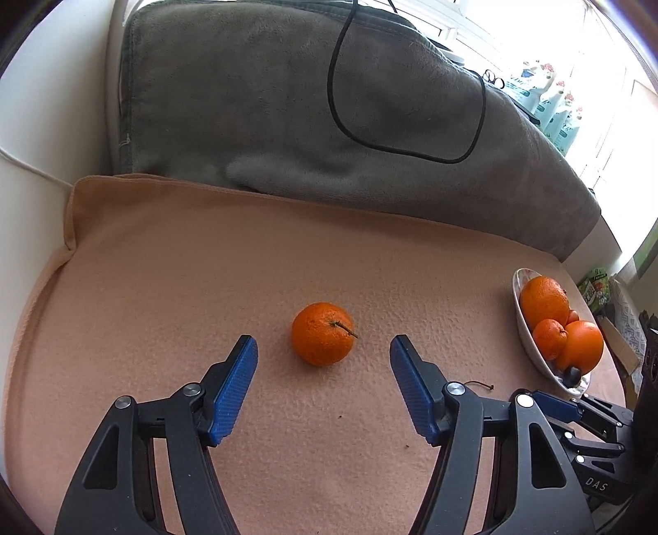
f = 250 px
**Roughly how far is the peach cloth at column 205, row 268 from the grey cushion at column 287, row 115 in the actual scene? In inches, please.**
Approximately 5.4 inches.

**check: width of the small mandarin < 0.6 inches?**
Nope.

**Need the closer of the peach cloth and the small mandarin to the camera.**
The small mandarin.

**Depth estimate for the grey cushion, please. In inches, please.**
Approximately 7.0 inches.

